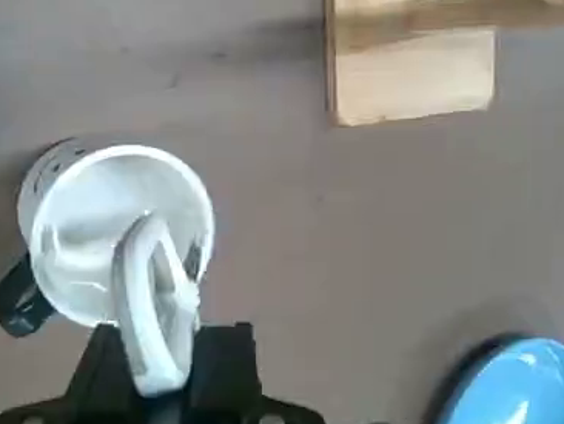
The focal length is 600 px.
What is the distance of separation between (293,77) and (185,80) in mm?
83

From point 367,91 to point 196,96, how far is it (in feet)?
0.444

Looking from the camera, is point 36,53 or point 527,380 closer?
point 36,53

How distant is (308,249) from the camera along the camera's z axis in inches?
18.16

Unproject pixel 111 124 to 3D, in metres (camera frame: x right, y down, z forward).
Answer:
(-0.107, -0.055, 0.362)

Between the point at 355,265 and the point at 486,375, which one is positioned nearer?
the point at 355,265

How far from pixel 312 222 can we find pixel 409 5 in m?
0.178

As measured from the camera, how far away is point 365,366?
51.6 centimetres

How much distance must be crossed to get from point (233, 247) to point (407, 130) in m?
0.173

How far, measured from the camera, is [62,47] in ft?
1.104

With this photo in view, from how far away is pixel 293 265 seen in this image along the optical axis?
0.457m

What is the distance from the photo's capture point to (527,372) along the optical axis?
61.6 centimetres

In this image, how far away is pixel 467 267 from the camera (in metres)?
0.555

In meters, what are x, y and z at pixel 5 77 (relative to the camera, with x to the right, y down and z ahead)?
(-0.160, -0.077, 0.324)

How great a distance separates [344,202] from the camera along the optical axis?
0.470 meters

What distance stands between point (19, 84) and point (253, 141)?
0.161 m

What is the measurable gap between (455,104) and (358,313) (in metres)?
0.187

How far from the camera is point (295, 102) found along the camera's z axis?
1.403ft

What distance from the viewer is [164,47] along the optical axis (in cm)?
36.9

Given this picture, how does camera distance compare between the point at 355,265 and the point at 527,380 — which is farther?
the point at 527,380

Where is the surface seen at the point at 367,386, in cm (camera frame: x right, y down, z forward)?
(7.0, 14.5, 52.2)

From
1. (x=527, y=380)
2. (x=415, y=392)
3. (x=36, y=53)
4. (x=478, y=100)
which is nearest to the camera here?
(x=36, y=53)

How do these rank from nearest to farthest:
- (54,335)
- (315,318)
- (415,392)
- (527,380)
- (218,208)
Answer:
(54,335) → (218,208) → (315,318) → (415,392) → (527,380)
